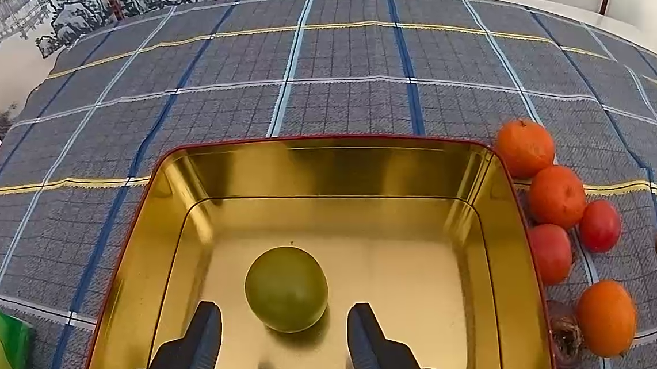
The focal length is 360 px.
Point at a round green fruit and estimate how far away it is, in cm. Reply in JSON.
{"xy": [286, 289], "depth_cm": 14.3}
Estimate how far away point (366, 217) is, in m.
0.193
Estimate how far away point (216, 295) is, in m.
0.181
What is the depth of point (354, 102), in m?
0.252
